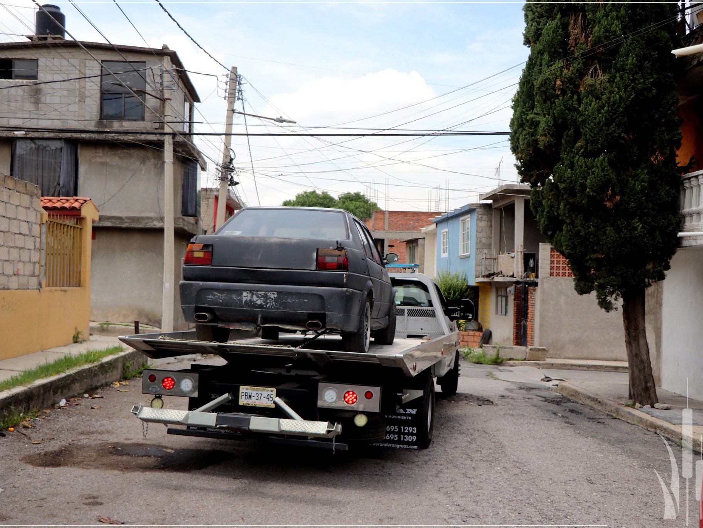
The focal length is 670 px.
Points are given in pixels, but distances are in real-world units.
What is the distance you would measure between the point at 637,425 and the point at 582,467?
11.1ft

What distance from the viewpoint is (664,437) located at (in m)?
8.85

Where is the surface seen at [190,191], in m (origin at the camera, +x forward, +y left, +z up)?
(24.15, 5.86, 2.64)

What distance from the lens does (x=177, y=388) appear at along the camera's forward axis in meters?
6.07

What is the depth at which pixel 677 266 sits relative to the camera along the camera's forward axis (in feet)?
42.8

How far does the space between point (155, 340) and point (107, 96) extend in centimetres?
1824

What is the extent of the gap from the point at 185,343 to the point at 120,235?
1721 cm

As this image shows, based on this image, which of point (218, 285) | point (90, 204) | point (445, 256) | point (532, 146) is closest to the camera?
point (218, 285)

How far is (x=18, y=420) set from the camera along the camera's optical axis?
23.8 ft

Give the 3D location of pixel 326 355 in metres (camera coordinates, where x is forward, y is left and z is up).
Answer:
(5.56, 0.21, -0.76)

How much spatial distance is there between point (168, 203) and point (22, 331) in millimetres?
7991

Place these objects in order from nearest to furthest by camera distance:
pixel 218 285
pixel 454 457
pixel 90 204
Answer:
1. pixel 218 285
2. pixel 454 457
3. pixel 90 204

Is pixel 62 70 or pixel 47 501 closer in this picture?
pixel 47 501

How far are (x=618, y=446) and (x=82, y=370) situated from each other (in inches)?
286

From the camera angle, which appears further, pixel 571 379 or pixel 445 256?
pixel 445 256

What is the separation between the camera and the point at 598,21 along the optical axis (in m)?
10.1

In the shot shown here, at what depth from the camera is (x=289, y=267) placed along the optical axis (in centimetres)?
572

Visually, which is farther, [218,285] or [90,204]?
[90,204]

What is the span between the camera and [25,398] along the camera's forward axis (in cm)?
761

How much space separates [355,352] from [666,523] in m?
2.69

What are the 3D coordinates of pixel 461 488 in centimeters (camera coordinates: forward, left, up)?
(580, -95, -195)

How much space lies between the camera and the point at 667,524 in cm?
507

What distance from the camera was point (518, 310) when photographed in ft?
78.3
